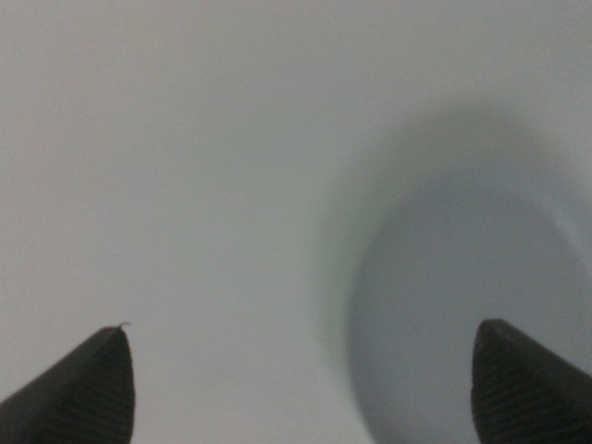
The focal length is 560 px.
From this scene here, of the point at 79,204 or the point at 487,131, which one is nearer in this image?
the point at 79,204

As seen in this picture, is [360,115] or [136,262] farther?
[360,115]

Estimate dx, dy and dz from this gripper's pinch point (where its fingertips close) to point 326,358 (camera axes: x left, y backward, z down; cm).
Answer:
(-1.4, -16.7, 3.9)

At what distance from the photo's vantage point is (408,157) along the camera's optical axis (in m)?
0.304

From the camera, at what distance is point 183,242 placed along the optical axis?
263 mm

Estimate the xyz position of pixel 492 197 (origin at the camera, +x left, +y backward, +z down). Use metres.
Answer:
(-0.112, -0.321, -0.014)

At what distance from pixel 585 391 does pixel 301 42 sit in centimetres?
23.4

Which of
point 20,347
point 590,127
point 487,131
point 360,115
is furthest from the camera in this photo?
point 590,127

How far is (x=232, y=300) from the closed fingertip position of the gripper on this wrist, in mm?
155

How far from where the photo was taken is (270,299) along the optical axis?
27.8 centimetres

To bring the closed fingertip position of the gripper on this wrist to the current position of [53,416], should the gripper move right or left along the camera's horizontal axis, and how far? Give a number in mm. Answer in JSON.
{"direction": "left", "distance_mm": 38}

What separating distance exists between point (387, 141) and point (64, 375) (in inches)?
9.27

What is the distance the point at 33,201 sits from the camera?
241 millimetres

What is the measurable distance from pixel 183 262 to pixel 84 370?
0.169 m

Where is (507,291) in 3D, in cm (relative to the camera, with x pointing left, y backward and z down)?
(-12.1, -32.4, 4.0)

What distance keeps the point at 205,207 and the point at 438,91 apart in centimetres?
14.5

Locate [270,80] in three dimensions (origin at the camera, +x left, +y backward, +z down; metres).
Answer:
(0.013, -0.279, -0.071)

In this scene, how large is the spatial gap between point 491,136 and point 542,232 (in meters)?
0.065

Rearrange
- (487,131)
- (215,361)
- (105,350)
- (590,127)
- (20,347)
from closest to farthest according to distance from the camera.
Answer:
1. (105,350)
2. (20,347)
3. (215,361)
4. (487,131)
5. (590,127)

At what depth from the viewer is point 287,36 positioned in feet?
0.925

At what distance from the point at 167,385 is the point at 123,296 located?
0.153ft

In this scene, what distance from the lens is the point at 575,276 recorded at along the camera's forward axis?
0.340m

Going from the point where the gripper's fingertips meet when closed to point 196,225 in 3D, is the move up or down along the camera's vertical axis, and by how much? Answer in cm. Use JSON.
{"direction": "up", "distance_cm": 3.0}

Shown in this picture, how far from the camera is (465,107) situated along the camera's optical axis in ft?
1.041

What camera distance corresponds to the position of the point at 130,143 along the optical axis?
256 millimetres

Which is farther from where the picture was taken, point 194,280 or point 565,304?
point 565,304

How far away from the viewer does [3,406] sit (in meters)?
0.085
